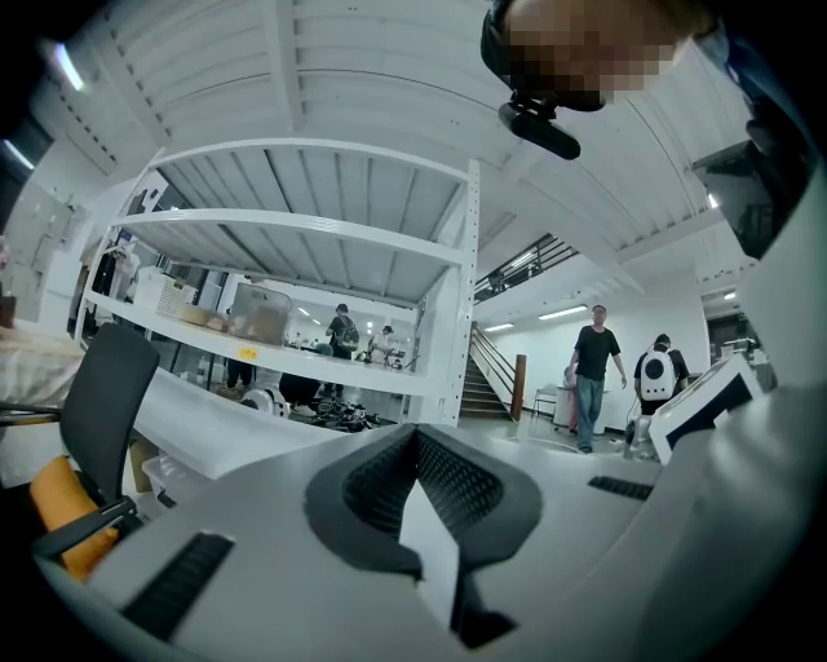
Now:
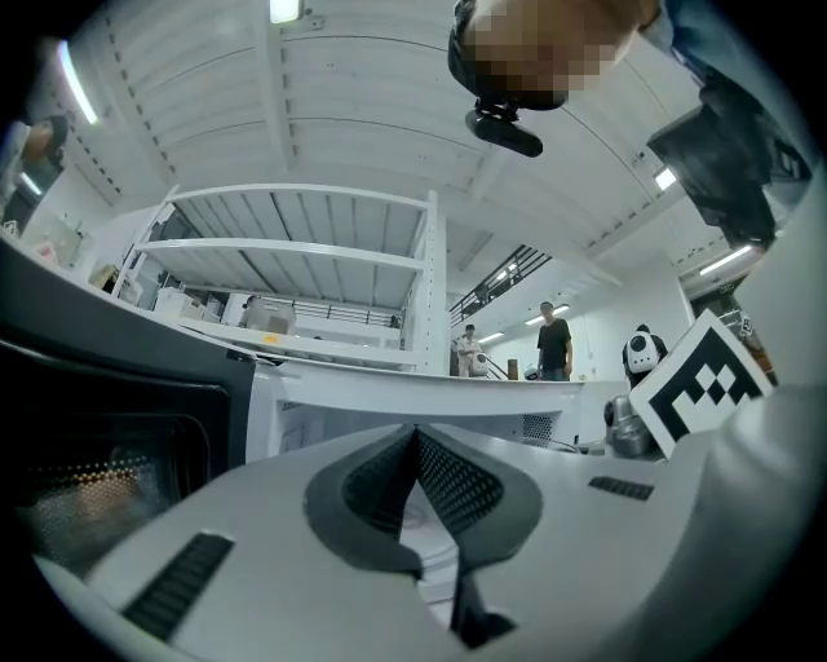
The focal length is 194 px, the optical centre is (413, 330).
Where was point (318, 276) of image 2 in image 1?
[319, 256]
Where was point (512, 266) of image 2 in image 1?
[532, 256]
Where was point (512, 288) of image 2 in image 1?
[529, 280]
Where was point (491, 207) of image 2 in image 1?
[526, 190]
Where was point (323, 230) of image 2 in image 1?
[330, 200]
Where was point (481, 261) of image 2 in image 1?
[499, 245]
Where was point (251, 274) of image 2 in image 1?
[239, 252]
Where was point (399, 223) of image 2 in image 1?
[427, 196]
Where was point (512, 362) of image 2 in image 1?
[521, 358]
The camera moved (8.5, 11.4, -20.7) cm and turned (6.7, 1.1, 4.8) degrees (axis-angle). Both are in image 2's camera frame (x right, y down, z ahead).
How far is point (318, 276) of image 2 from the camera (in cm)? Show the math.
In image 1: (319, 256)
Lens distortion: too large to triangulate
Depth ≈ 99.2 cm
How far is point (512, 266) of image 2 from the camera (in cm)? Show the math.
In image 1: (532, 256)
Lens distortion: too large to triangulate
Depth ≈ 416.8 cm
